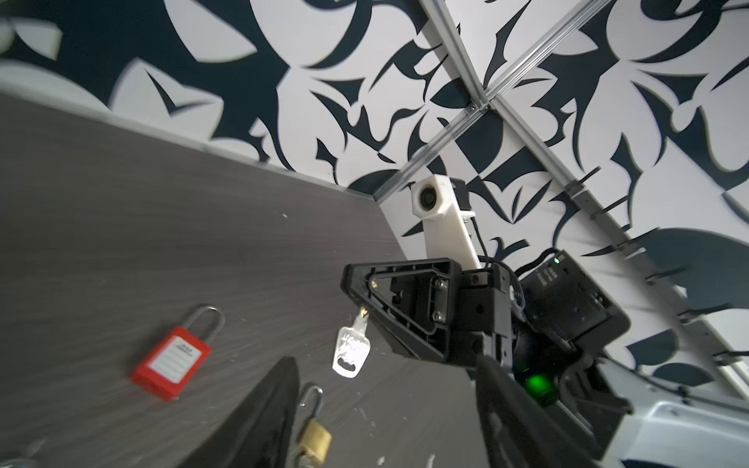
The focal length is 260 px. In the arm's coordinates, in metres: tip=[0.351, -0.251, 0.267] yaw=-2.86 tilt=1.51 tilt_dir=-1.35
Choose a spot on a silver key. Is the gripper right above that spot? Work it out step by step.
Silver key: at (350, 348)
Where the gripper would land: below the picture
Gap right in the picture: about 0.016 m
Gap up in the picture: about 0.038 m
Picture right, in the arm's axes = (cos(yaw), sin(yaw)) = (cos(-2.86), sin(-2.86)) = (-0.961, -0.278)
Picture up, in the arm's axes = (-sin(yaw), cos(yaw)) = (0.278, -0.961)
Move = gap right * picture right + gap up * picture up = 0.016 * (-0.961, -0.278) + 0.038 * (0.278, -0.961) = (-0.005, -0.041) m
Goal = tip + move = (0.351, -0.251) + (-0.005, -0.041) = (0.346, -0.292) m
Distance to move = sqrt((-0.005)^2 + (-0.041)^2) = 0.041 m
Lined up (within 0.02 m)? 0.041 >= 0.02, so no
